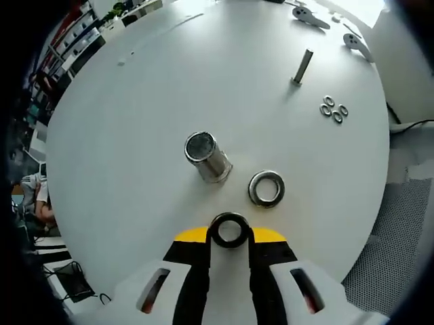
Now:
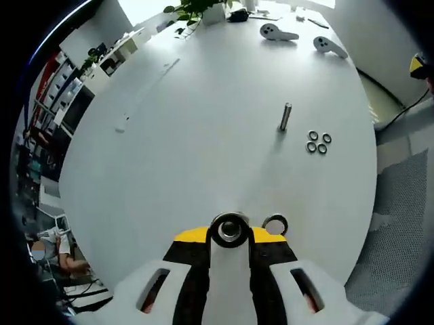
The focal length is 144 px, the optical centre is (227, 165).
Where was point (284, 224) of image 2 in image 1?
[280, 186]
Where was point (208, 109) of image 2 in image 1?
[219, 49]
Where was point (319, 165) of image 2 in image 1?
[332, 132]
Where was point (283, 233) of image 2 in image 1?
[278, 199]
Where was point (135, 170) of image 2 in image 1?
[120, 96]
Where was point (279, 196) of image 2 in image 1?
[281, 148]
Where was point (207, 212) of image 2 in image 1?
[182, 148]
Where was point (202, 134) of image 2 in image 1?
[204, 67]
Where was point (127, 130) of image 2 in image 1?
[129, 64]
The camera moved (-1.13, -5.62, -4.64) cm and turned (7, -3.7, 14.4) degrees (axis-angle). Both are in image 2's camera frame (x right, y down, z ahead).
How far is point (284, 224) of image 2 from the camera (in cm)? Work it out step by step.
Same point in image 1: (280, 186)
Lens distortion: too large to triangulate
Depth ≈ 17.2 cm
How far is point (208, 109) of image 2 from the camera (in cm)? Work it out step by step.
Same point in image 1: (219, 49)
Lens distortion: too large to triangulate
Depth ≈ 25.0 cm
